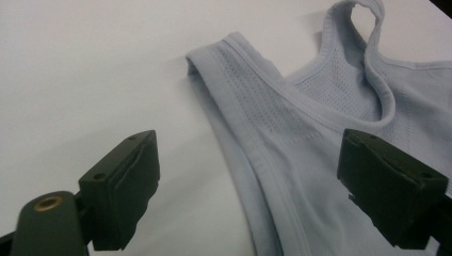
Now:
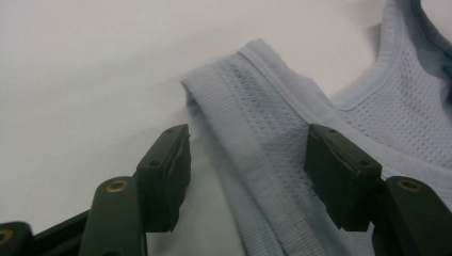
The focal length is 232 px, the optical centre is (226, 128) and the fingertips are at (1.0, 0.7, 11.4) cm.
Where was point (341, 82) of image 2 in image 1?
[293, 69]
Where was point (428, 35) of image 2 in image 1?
[355, 41]
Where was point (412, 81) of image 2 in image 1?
[338, 68]
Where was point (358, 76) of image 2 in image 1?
[305, 66]
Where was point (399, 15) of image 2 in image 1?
[333, 24]
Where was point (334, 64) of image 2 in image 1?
[289, 57]
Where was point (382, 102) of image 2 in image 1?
[318, 81]
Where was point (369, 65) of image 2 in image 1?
[313, 58]
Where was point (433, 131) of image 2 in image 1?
[349, 101]
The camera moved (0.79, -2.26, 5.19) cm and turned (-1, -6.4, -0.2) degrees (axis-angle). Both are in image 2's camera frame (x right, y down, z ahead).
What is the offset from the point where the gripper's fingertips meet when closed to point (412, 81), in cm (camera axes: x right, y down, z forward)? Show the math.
Same point in image 1: (338, 68)
Lens distortion: small
Corrected for the turn = (338, 68) rotated by (1, 6.4, 0.2) degrees = (373, 60)
Parallax in x = 373 - 412 = -39 px
Pixels from centre = 373 - 226 = 147 px
Depth = (focal length · move right - pixels from centre · move ahead) / parallax = (232 · 0.79 - 147 · 5.19) / (-39) = (183.28 - 762.93) / (-39) = -579.65 / (-39) = 14.9 cm
Right of the camera ≈ 12.1 cm
Down from the camera ≈ -3.0 cm
Offset = (right, down, depth) - fingertips = (12.1, -3.0, 14.9) - (1.0, 0.7, 11.4) = (11.1, -3.7, 3.5) cm
Between the fingers? no
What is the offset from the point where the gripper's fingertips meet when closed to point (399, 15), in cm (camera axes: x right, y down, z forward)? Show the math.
Same point in image 1: (333, 24)
Lens distortion: small
Corrected for the turn = (333, 24) rotated by (1, 6.4, 0.2) degrees = (368, 13)
Parallax in x = 368 - 399 = -31 px
Pixels from centre = 368 - 226 = 142 px
Depth = (focal length · move right - pixels from centre · move ahead) / parallax = (232 · 0.79 - 142 · 5.19) / (-31) = (183.28 - 736.98) / (-31) = -553.7 / (-31) = 17.9 cm
Right of the camera ≈ 13.5 cm
Down from the camera ≈ -8.8 cm
Offset = (right, down, depth) - fingertips = (13.5, -8.8, 17.9) - (1.0, 0.7, 11.4) = (12.5, -9.5, 6.5) cm
Between the fingers? no
